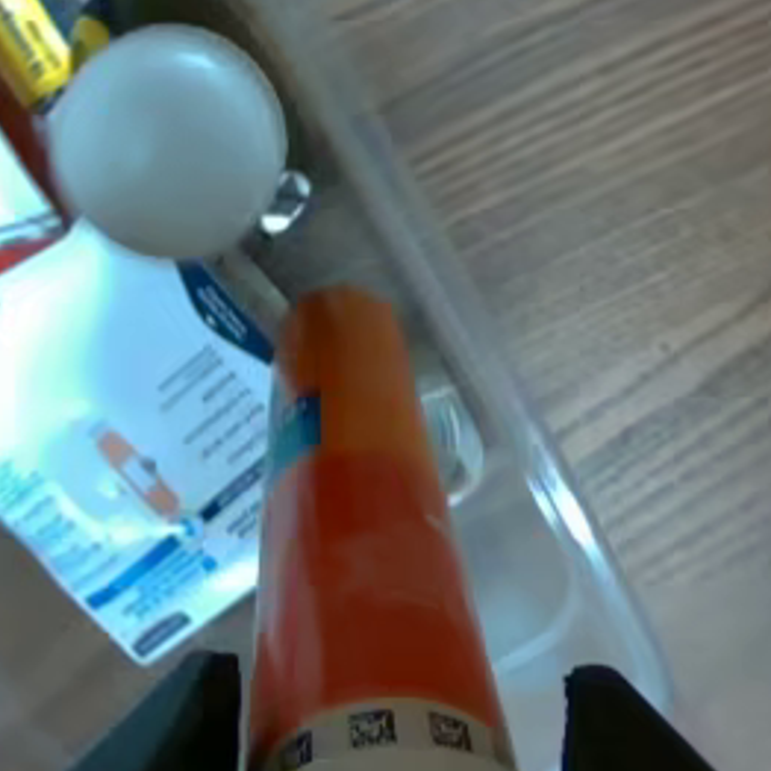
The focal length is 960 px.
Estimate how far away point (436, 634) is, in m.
0.099
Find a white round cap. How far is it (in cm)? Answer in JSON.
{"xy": [166, 125], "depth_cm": 12.0}
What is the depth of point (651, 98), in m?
0.241
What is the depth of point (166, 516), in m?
0.217
